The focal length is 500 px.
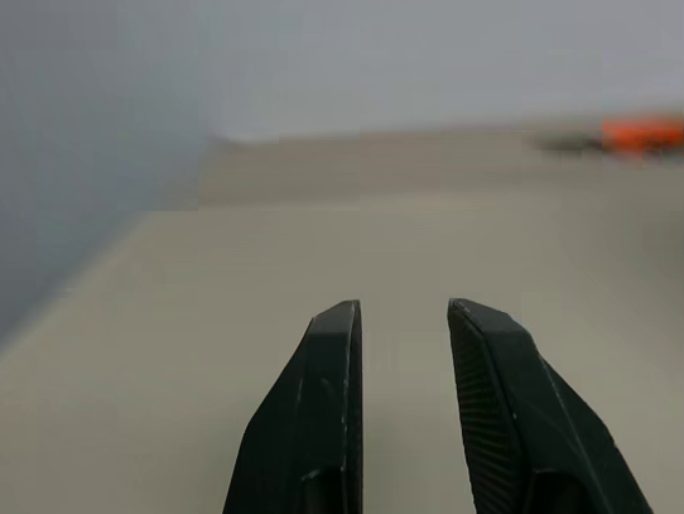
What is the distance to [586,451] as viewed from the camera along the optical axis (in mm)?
59

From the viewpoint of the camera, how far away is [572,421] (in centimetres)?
6.2

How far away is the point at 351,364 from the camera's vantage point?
73 mm

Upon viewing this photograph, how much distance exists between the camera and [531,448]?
0.058 meters

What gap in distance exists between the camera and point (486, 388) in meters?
0.070

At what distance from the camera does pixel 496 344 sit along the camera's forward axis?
73 millimetres
